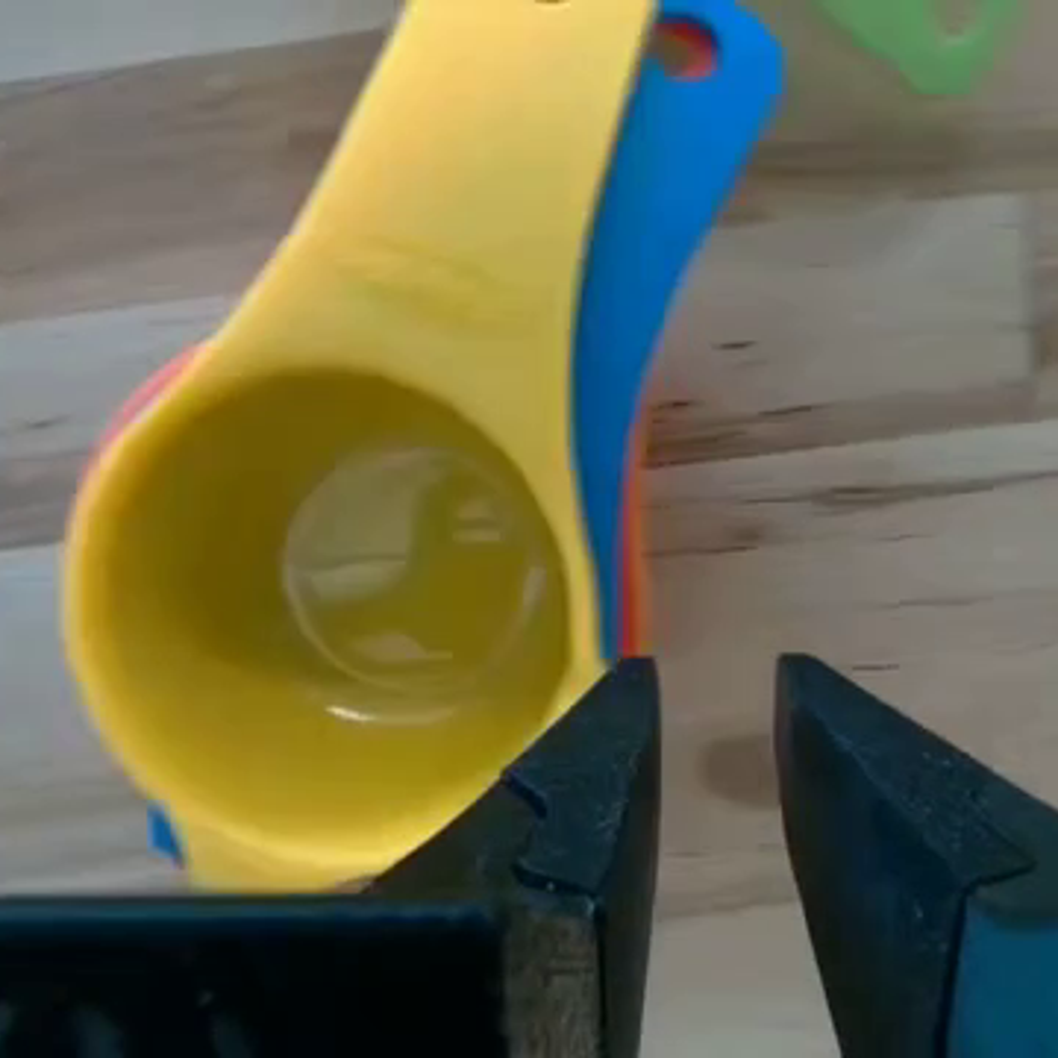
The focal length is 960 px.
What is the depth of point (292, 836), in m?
0.133
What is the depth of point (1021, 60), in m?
0.176
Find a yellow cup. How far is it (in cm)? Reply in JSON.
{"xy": [333, 589], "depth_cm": 16.9}
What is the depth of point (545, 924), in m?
0.040
